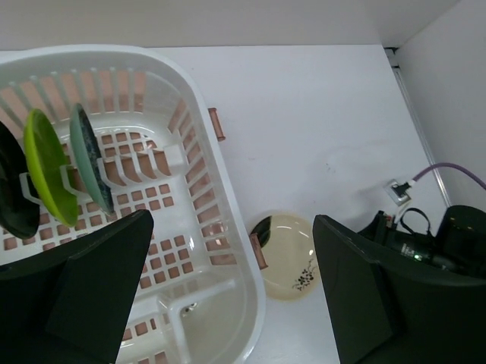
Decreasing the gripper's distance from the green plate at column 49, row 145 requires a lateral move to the left.
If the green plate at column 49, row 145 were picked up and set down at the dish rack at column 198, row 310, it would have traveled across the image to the right.
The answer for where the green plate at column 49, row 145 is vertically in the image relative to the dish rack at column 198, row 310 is up.
